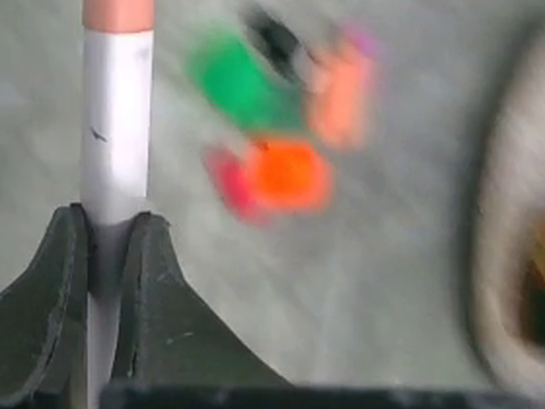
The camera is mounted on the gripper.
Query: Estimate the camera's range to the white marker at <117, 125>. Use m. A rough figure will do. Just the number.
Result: 0.13
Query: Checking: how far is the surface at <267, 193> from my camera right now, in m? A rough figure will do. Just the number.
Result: 0.34
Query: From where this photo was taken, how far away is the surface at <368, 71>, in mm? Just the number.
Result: 394
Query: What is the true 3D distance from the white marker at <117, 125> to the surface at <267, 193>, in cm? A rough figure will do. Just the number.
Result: 21
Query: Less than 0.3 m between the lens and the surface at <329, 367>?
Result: nope
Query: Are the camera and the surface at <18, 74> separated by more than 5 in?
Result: yep
